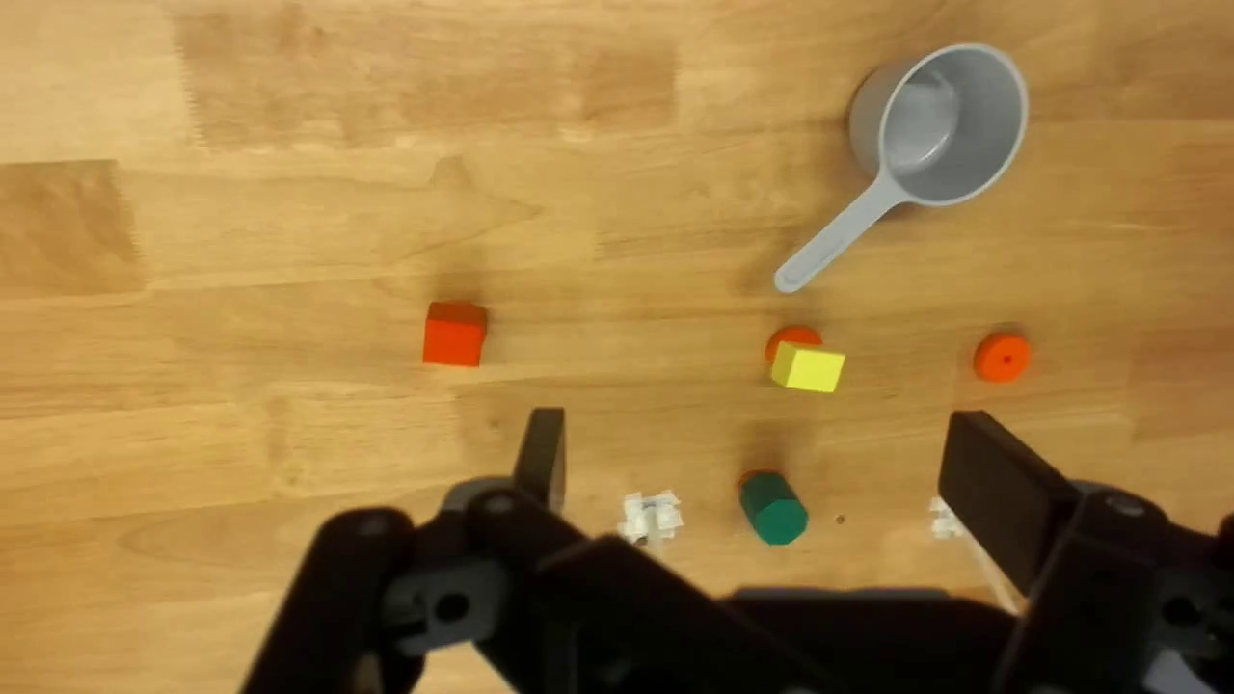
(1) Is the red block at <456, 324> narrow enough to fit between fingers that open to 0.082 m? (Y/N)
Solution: Y
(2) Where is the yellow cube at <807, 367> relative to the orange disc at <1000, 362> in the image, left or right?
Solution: left
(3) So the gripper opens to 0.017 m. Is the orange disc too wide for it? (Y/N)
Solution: Y
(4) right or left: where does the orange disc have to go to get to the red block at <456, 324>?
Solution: left
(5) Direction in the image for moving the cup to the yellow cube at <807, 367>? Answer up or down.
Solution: down
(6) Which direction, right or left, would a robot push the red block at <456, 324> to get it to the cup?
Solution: right
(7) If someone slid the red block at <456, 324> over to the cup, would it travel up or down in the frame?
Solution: up
